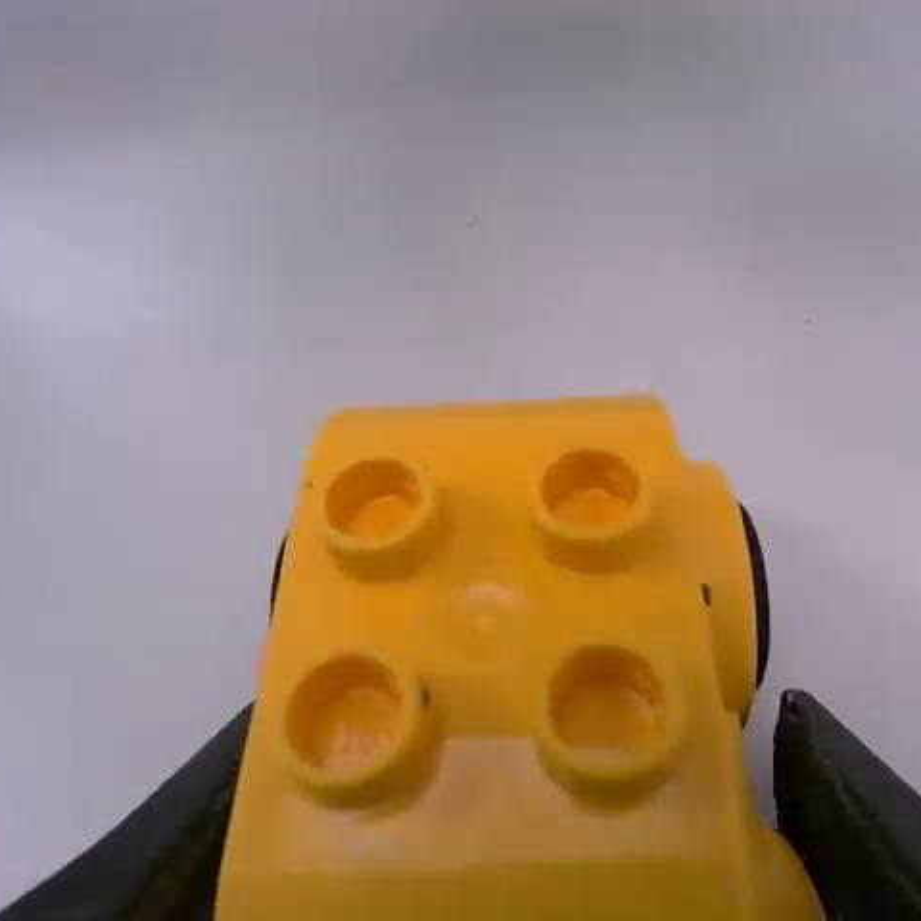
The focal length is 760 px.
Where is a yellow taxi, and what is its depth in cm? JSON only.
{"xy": [490, 634], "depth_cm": 6.7}
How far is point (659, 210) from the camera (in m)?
0.175
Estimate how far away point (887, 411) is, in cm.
13.6
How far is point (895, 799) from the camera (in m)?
0.070
